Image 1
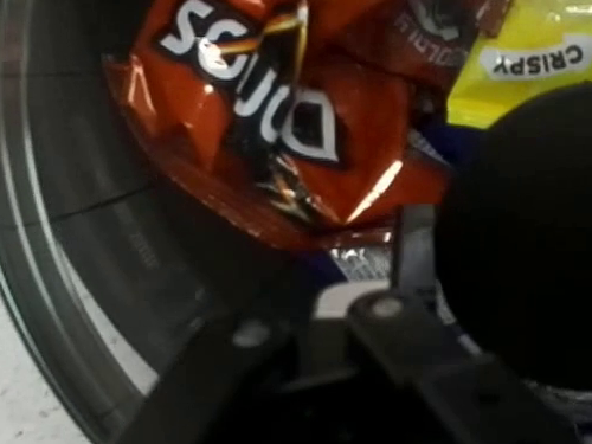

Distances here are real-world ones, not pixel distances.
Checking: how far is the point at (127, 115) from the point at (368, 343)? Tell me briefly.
It's about 0.147 m.
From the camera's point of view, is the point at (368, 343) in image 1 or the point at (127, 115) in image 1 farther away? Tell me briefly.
The point at (127, 115) in image 1, by depth.
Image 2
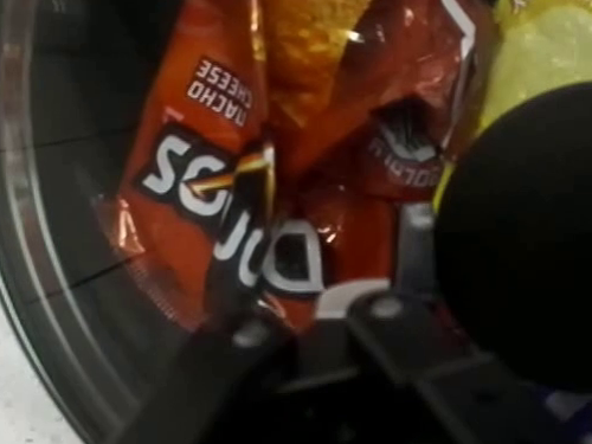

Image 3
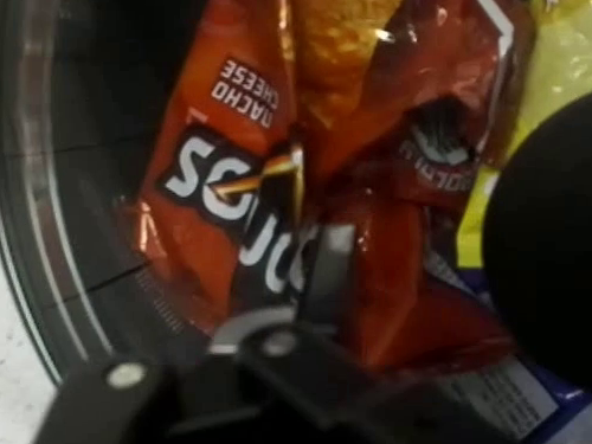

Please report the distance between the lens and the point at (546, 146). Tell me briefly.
0.140 m from the camera.
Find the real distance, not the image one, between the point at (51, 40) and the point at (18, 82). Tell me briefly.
I'd say 0.012 m.
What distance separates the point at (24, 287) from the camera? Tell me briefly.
That's 0.219 m.
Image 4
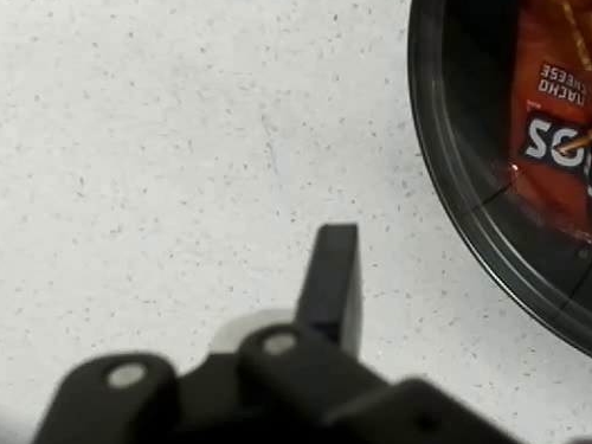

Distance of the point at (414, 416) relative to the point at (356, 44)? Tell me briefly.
The distance is about 0.310 m.
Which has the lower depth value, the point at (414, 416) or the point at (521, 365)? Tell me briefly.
It's the point at (414, 416).
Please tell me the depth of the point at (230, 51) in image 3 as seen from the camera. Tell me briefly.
I'd estimate 0.222 m.
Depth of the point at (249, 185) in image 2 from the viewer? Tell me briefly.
Looks like 0.205 m.
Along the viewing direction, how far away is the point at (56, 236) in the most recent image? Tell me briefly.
Maybe 0.506 m.
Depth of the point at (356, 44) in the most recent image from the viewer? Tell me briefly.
Roughly 0.385 m from the viewpoint.
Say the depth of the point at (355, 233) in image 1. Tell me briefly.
Roughly 0.211 m.
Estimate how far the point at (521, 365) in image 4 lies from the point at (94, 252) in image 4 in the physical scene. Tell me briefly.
~0.241 m
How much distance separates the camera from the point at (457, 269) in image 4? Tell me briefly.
Looks like 0.429 m.
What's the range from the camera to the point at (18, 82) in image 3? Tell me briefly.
It's about 0.207 m away.
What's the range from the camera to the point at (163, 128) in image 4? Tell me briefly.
Roughly 0.443 m.
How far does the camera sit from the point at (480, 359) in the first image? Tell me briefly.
Maybe 0.102 m.
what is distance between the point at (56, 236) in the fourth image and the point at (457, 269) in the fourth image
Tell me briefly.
That's roughly 0.225 m.
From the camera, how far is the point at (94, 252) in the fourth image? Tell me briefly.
Approximately 0.503 m.
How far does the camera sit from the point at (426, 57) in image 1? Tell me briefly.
0.203 m.
